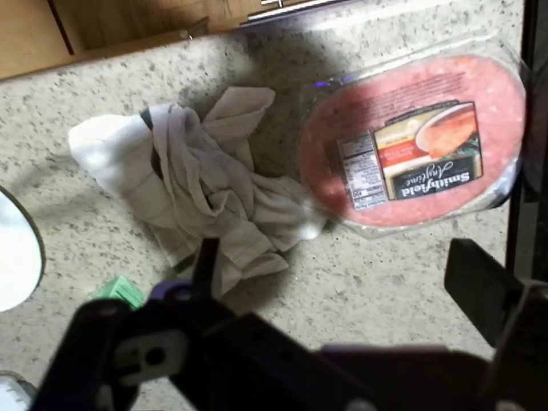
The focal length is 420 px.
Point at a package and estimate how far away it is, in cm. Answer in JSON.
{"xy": [409, 140], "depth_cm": 41.1}
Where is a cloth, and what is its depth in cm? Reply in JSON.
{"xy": [166, 160], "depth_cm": 37.3}
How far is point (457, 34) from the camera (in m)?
0.378
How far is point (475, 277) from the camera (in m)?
0.138
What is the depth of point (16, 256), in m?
0.497
